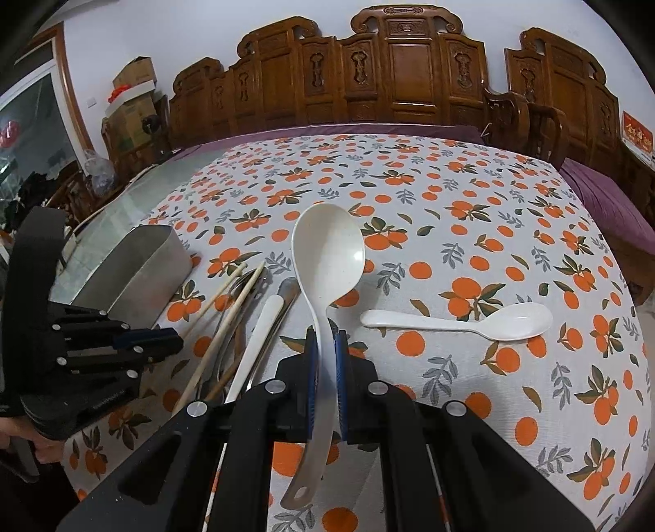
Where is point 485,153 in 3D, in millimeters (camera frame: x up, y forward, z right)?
(252, 395, 326)

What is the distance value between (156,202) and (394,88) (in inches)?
41.97

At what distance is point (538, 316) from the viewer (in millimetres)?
156

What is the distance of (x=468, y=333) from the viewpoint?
0.167 meters

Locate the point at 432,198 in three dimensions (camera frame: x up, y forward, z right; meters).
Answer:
(0.101, 0.296, 0.138)

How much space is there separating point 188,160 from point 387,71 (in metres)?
0.939

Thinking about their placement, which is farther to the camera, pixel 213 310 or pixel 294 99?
pixel 294 99

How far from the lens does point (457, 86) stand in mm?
759

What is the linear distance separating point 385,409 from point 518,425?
0.432 ft

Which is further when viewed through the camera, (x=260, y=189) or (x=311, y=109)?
(x=311, y=109)

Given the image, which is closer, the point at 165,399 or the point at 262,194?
the point at 165,399

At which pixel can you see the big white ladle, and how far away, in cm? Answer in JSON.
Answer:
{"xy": [328, 261], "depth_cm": 15.9}

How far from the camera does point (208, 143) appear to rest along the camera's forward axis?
1397mm

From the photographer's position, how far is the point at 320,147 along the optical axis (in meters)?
0.495

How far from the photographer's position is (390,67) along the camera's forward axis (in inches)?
32.66

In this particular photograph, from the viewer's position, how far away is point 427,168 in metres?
0.356

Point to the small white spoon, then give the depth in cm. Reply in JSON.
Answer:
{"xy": [474, 327], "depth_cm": 16.7}

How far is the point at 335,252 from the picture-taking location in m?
0.162

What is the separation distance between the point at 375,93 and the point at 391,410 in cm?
125.7
